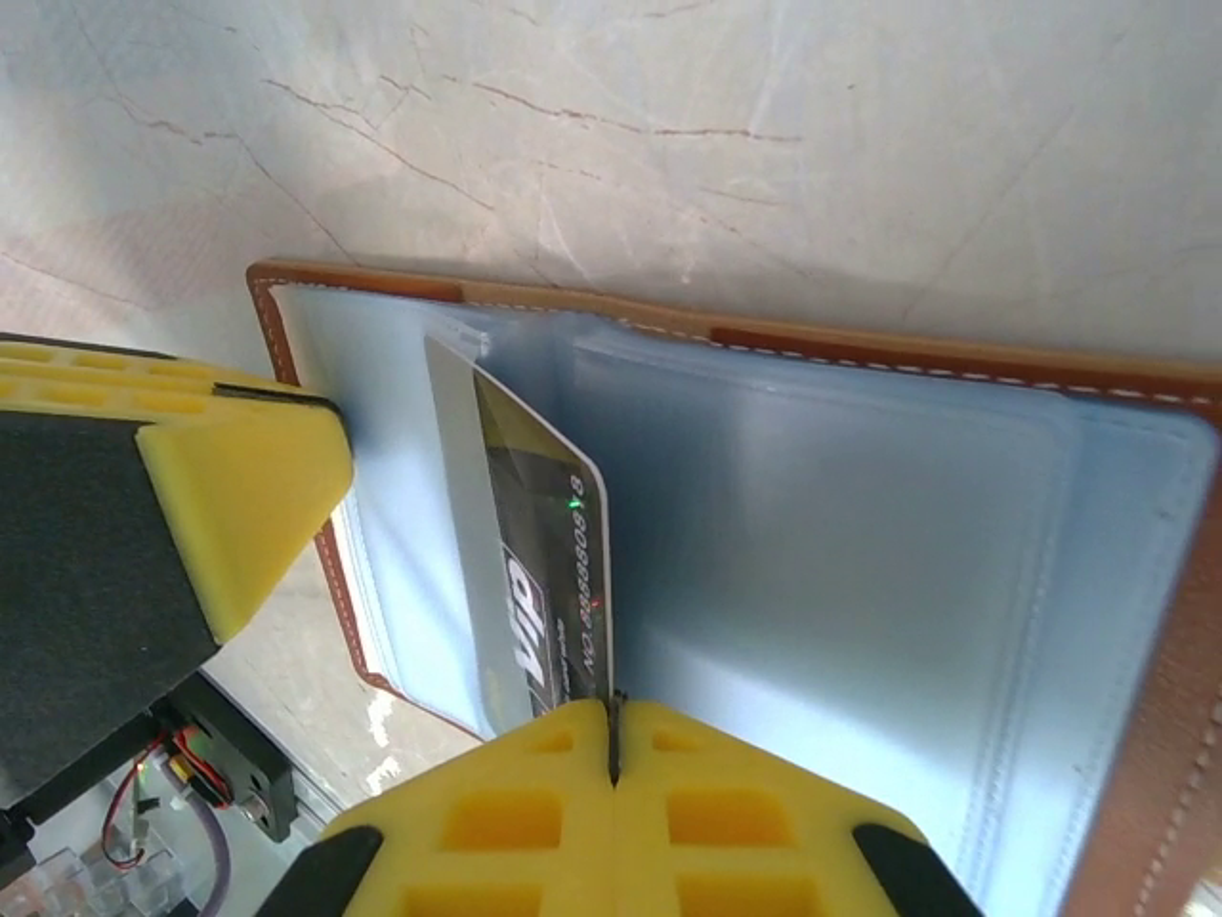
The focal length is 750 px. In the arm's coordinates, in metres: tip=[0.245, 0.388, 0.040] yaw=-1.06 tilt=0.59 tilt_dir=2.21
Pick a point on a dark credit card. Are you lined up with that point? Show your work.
Dark credit card: pixel (545, 572)
Spot straight below the gripper: (706, 627)
Gap right in the picture ≈ -0.021 m
Gap up in the picture ≈ 0.010 m
Picture right, in the arm's axes = (cos(yaw), sin(yaw)) = (cos(-1.06), sin(-1.06)) = (0.489, -0.872)
Picture up, in the arm's axes = (-sin(yaw), cos(yaw)) = (0.872, 0.489)
Move = gap right × picture right + gap up × picture up = -0.021 × (0.489, -0.872) + 0.010 × (0.872, 0.489) = (-0.002, 0.023) m
New position = tip + move = (0.245, 0.388) + (-0.002, 0.023) = (0.243, 0.411) m
Distance to move = √((-0.002)² + 0.023²) = 0.023 m
Lined up (within 0.02 m)? 0.023 ≥ 0.02, so no
